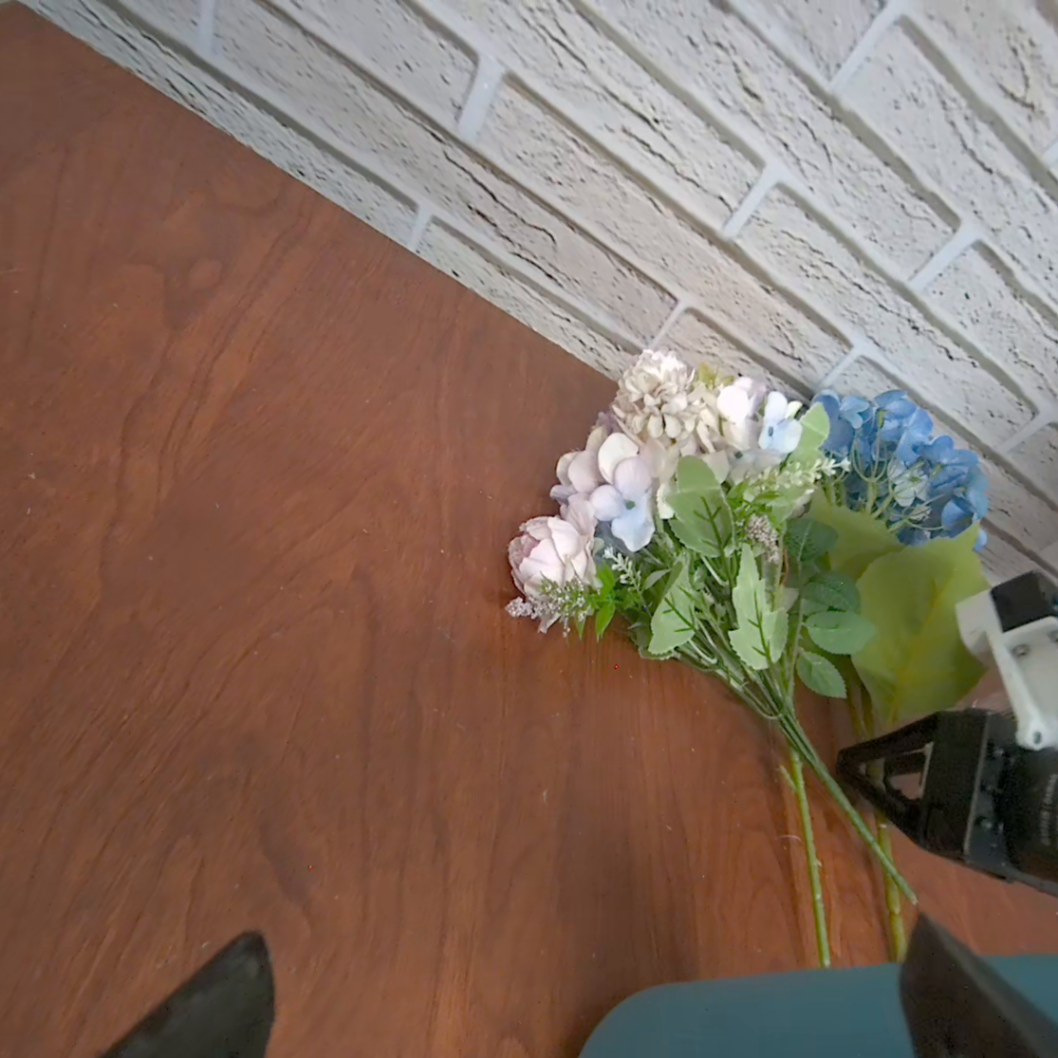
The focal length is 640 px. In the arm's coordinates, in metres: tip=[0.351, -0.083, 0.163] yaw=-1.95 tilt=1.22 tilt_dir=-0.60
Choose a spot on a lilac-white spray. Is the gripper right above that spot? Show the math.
Lilac-white spray: pixel (662, 463)
Spot straight below the gripper: (333, 1054)
Offset right in the picture ≈ 0.080 m
Offset up in the picture ≈ 0.221 m
Picture right, in the arm's axes = (cos(yaw), sin(yaw)) = (cos(-1.95), sin(-1.95)) = (-0.370, -0.929)
Picture up, in the arm's axes = (-sin(yaw), cos(yaw)) = (0.929, -0.370)
Move = offset right × picture right + offset up × picture up = 0.080 × (-0.370, -0.929) + 0.221 × (0.929, -0.370) = (0.176, -0.156) m
New position = tip + move = (0.351, -0.083) + (0.176, -0.156) = (0.527, -0.239) m
Distance to move = √(0.176² + (-0.156)²) = 0.235 m
Lined up (within 0.02 m)? 0.235 ≥ 0.02, so no
